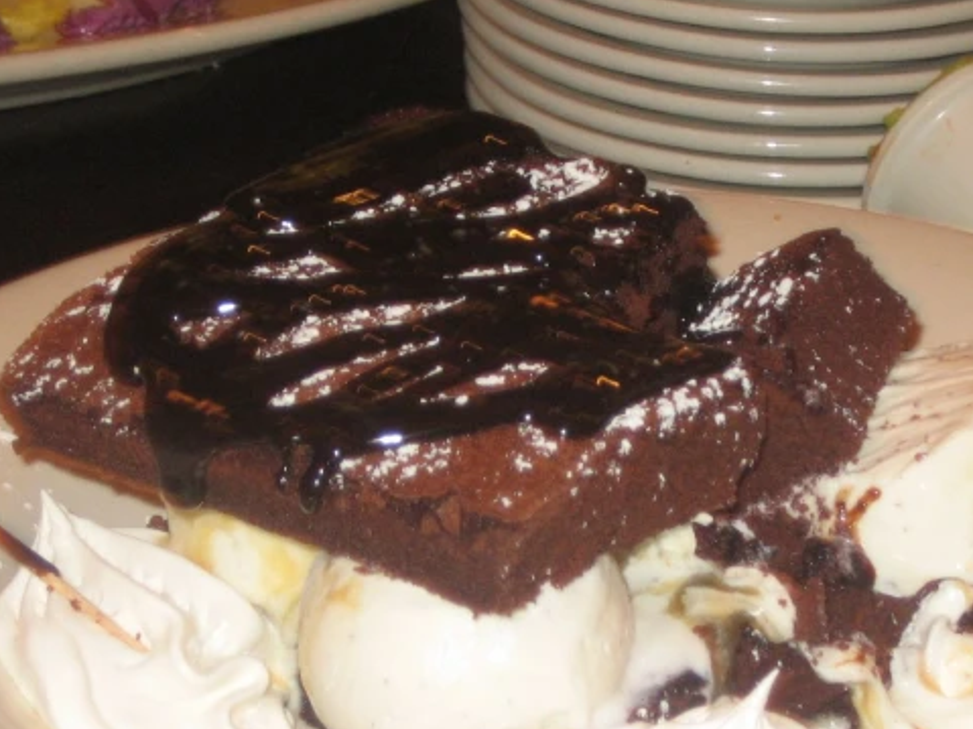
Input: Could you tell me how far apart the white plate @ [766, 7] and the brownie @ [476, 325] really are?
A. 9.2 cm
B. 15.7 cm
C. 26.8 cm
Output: B
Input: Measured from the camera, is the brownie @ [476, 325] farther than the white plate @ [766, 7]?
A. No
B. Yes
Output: A
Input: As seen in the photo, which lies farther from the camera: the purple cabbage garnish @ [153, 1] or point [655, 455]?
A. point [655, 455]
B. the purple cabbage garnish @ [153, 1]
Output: B
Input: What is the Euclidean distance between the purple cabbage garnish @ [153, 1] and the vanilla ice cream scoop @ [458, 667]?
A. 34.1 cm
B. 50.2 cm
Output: A
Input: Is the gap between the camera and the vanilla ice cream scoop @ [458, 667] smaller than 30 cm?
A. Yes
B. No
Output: B
